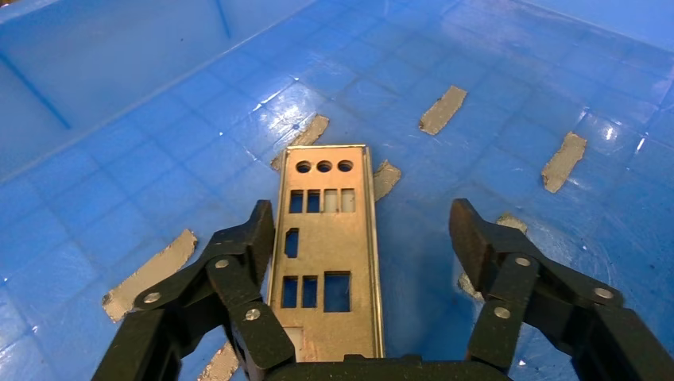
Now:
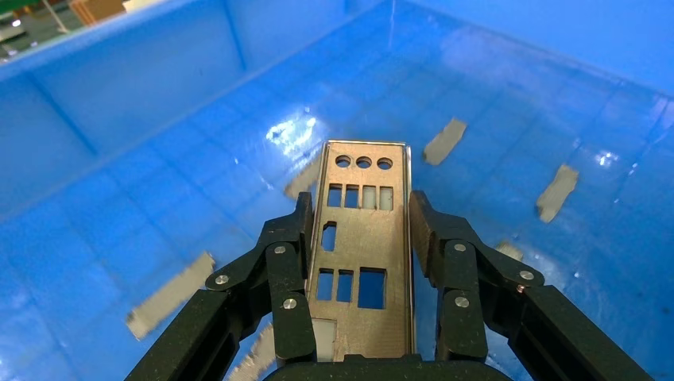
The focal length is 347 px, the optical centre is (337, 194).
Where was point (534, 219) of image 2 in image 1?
[539, 189]
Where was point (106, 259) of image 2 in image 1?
[81, 239]
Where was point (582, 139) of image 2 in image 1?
[591, 105]
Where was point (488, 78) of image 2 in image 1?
[489, 43]
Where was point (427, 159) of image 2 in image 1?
[424, 128]
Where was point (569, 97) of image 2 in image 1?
[576, 61]
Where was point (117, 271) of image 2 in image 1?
[92, 251]
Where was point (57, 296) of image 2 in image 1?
[28, 278]
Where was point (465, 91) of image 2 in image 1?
[465, 57]
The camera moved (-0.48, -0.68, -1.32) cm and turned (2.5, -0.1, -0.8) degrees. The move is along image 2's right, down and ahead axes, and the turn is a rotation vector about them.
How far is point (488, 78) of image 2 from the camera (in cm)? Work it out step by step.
Same point in image 1: (489, 43)
Lens distortion: small
With the camera's turn undone = (489, 43) rotated by (-2.5, 0.1, 0.8) degrees = (489, 63)
Parallax in y = 63 - 78 = -15 px
Pixels from centre = 63 - 194 = -131 px
Depth = (focal length * move down - pixels from centre * move ahead) / parallax = (347 * (-0.68) - (-131) * (-1.32)) / (-15) = (-235.96 - 172.92) / (-15) = -408.88 / (-15) = 27.3 cm
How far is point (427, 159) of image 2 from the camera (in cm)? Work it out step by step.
Same point in image 1: (424, 128)
Lens distortion: small
With the camera's turn undone = (424, 128) rotated by (-2.5, 0.1, 0.8) degrees = (425, 145)
Parallax in y = 145 - 159 = -14 px
Pixels from centre = 145 - 194 = -49 px
Depth = (focal length * move down - pixels from centre * move ahead) / parallax = (347 * (-0.68) - (-49) * (-1.32)) / (-14) = (-235.96 - 64.68) / (-14) = -300.64 / (-14) = 21.5 cm
